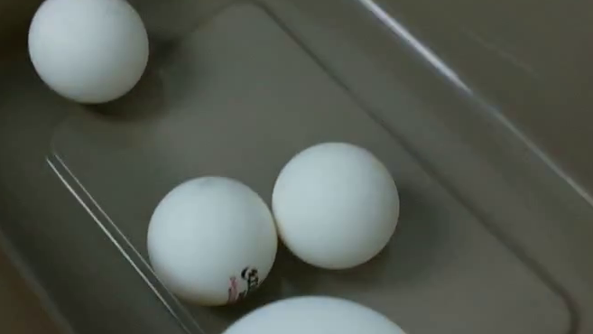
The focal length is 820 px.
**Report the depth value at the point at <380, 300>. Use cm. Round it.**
27 cm

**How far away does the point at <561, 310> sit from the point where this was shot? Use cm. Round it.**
27 cm

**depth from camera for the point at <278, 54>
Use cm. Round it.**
32 cm

